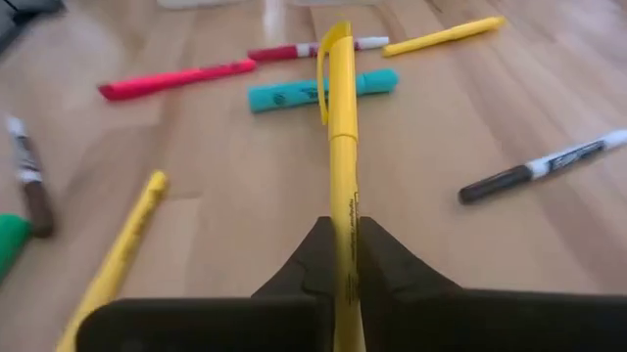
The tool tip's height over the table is 63 mm.
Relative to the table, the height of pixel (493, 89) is 0 mm.
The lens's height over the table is 159 mm.
